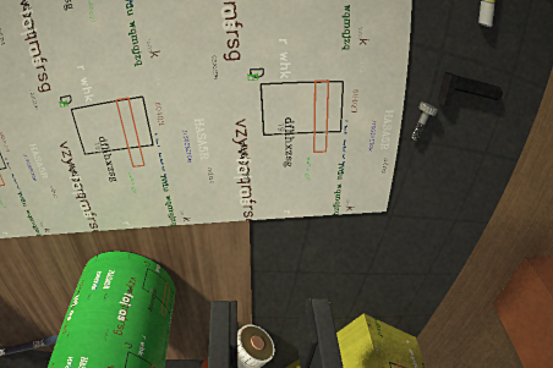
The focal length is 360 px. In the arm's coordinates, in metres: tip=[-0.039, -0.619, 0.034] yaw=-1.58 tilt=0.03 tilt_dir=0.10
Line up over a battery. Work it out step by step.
Battery: pixel (250, 352)
Where the gripper would land: (257, 177)
Error right in the picture ~ -0.004 m
Error up in the picture ~ -0.129 m
Picture right, in the arm's axes = (cos(yaw), sin(yaw)) = (cos(-1.58), sin(-1.58)) = (-0.009, -1.000)
Picture up, in the arm's axes = (-sin(yaw), cos(yaw)) = (1.000, -0.009)
Move = error right * picture right + error up * picture up = -0.004 * (-0.009, -1.000) + (-0.129) * (1.000, -0.009) = (-0.129, 0.005) m
New position = tip + move = (-0.039, -0.619) + (-0.129, 0.005) = (-0.168, -0.614) m
Distance to move = sqrt((-0.129)**2 + 0.005**2) = 0.129 m
Lined up before the move (within 0.02 m)? 0.129 >= 0.02, so no
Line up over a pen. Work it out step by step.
Pen: pixel (26, 346)
Where the gripper would land: (257, 177)
Error right in the picture ~ -0.221 m
Error up in the picture ~ -0.176 m
Picture right, in the arm's axes = (cos(yaw), sin(yaw)) = (cos(-1.58), sin(-1.58)) = (-0.009, -1.000)
Picture up, in the arm's axes = (-sin(yaw), cos(yaw)) = (1.000, -0.009)
Move = error right * picture right + error up * picture up = -0.221 * (-0.009, -1.000) + (-0.176) * (1.000, -0.009) = (-0.174, 0.223) m
New position = tip + move = (-0.039, -0.619) + (-0.174, 0.223) = (-0.213, -0.396) m
Distance to move = sqrt((-0.174)**2 + 0.223**2) = 0.283 m
Lined up before the move (within 0.02 m)? 0.283 >= 0.02, so no
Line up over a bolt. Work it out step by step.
Bolt: pixel (423, 119)
Where the gripper would land: (257, 177)
Error right in the picture ~ 0.085 m
Error up in the picture ~ 0.040 m
Picture right, in the arm's axes = (cos(yaw), sin(yaw)) = (cos(-1.58), sin(-1.58)) = (-0.009, -1.000)
Picture up, in the arm's axes = (-sin(yaw), cos(yaw)) = (1.000, -0.009)
Move = error right * picture right + error up * picture up = 0.085 * (-0.009, -1.000) + 0.040 * (1.000, -0.009) = (0.039, -0.085) m
New position = tip + move = (-0.039, -0.619) + (0.039, -0.085) = (0.000, -0.704) m
Distance to move = sqrt(0.039**2 + (-0.085)**2) = 0.094 m
Lined up before the move (within 0.02 m)? 0.094 >= 0.02, so no
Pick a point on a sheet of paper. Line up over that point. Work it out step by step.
Sheet of paper: pixel (147, 76)
Where the gripper would land: (257, 177)
Error right in the picture ~ -0.052 m
Error up in the picture ~ 0.058 m
Picture right, in the arm's axes = (cos(yaw), sin(yaw)) = (cos(-1.58), sin(-1.58)) = (-0.009, -1.000)
Picture up, in the arm's axes = (-sin(yaw), cos(yaw)) = (1.000, -0.009)
Move = error right * picture right + error up * picture up = -0.052 * (-0.009, -1.000) + 0.058 * (1.000, -0.009) = (0.058, 0.051) m
New position = tip + move = (-0.039, -0.619) + (0.058, 0.051) = (0.019, -0.568) m
Distance to move = sqrt(0.058**2 + 0.051**2) = 0.077 m
Lined up before the move (within 0.02 m)? 0.077 >= 0.02, so no
